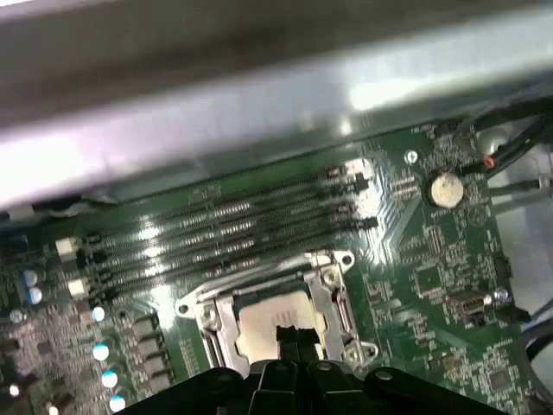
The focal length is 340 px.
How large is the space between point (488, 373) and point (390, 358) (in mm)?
65

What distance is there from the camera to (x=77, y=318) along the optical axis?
0.182m

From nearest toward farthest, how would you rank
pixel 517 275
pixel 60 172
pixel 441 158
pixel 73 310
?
1. pixel 60 172
2. pixel 73 310
3. pixel 441 158
4. pixel 517 275

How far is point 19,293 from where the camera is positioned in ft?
0.587

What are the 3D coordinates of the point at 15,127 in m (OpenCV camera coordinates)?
(-0.028, -0.009, 0.037)

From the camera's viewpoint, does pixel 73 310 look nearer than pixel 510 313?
Yes

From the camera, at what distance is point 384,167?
0.649ft

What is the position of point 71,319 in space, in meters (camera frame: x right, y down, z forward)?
(-0.110, 0.058, 0.181)

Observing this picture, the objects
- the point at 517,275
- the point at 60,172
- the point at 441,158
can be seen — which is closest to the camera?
the point at 60,172

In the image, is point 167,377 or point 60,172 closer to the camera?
point 60,172

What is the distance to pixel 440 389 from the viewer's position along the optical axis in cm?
10.0

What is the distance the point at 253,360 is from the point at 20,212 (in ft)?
0.434

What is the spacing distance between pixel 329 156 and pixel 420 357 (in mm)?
132

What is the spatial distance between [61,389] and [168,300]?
0.244 feet

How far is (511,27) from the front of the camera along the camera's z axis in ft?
0.140

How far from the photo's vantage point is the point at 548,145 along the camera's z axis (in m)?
0.226

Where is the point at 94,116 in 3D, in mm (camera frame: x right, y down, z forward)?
(-20, -11, 37)

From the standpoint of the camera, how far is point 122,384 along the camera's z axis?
186mm

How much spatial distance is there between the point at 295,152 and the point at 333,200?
34 mm

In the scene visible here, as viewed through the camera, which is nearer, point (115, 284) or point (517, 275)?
point (115, 284)

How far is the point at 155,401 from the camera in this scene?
0.090 meters

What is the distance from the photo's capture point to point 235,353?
0.610ft

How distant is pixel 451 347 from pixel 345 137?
142mm
